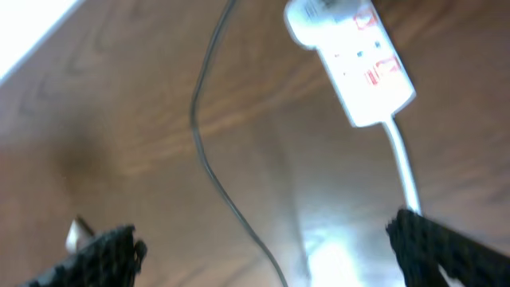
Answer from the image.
L/R offset from the gripper to the white adapter at (335, 26) ... Right 8.5 centimeters
jaw tips to the white adapter at (335, 26) forward along the approach axis ... 22.3 centimeters
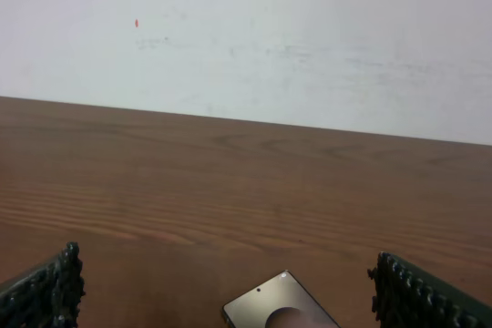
L/R offset from the gripper to the phone ... Right 3.6 centimeters
jaw tips to the phone forward along the approach axis ... 10.5 centimeters
